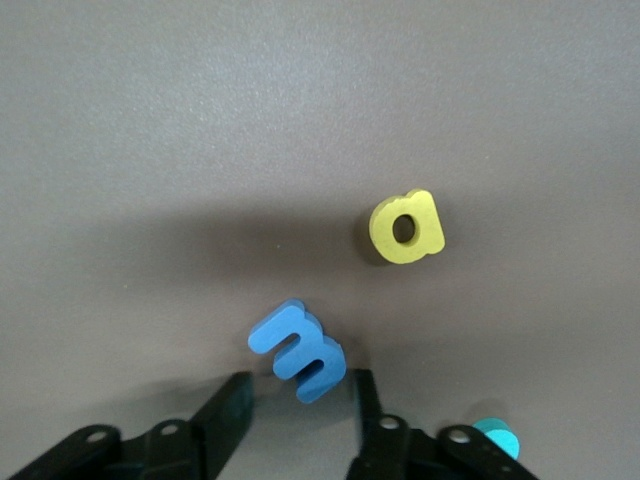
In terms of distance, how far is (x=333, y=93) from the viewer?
0.448 feet

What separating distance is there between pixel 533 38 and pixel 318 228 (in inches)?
4.13

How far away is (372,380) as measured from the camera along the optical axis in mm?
148

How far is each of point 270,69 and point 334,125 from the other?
0.03 metres

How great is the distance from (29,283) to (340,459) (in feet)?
0.46

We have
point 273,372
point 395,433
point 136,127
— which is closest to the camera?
point 395,433

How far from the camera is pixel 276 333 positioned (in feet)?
0.46

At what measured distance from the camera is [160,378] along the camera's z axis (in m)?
0.15

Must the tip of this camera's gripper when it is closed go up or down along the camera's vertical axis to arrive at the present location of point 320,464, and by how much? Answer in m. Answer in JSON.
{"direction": "down", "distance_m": 0.031}

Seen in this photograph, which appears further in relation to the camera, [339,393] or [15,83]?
[339,393]

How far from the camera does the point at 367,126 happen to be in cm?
14.0

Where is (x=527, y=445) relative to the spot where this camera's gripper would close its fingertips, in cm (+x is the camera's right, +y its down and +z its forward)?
(10.2, 2.8, 0.8)

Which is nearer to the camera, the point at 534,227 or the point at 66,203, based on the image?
the point at 66,203

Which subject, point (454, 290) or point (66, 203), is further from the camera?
point (454, 290)

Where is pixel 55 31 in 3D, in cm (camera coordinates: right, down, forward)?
(-8.6, -6.9, 12.4)

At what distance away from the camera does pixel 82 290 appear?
13.9 cm

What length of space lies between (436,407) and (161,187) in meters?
0.14

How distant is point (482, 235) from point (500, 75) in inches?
2.35

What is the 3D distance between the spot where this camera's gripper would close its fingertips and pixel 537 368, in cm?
10.3

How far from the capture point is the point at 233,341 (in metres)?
0.15

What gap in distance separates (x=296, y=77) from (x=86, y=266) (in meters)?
0.10

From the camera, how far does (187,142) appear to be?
0.13 meters

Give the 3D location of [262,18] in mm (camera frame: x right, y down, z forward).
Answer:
(-20, -76, 130)

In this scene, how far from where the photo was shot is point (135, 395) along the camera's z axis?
149mm

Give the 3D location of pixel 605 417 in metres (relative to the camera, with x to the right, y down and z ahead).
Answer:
(0.128, 0.078, 0.174)

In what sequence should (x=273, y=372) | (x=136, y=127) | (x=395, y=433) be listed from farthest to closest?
1. (x=273, y=372)
2. (x=136, y=127)
3. (x=395, y=433)

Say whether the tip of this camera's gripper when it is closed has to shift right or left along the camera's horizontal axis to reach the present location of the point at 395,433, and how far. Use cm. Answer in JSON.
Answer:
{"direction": "right", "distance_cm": 3.1}
